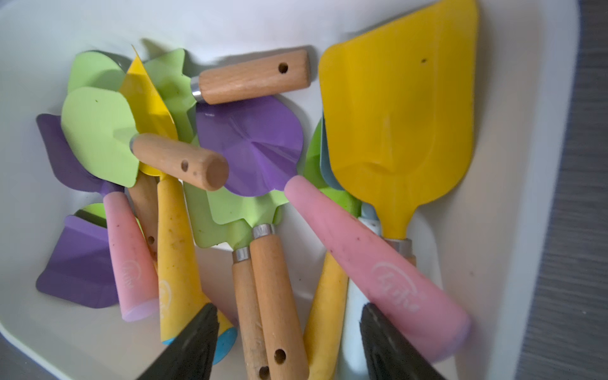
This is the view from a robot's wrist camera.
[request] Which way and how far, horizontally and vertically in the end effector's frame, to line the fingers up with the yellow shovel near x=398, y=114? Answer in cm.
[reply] Right by 4.9 cm, up by 7.3 cm.
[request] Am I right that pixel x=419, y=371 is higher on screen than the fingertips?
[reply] No.
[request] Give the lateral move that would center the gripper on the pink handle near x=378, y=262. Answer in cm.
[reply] Right by 3.5 cm.
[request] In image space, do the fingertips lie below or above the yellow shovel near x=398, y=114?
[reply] Below.
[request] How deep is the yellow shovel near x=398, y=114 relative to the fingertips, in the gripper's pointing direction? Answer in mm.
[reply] 42 mm.
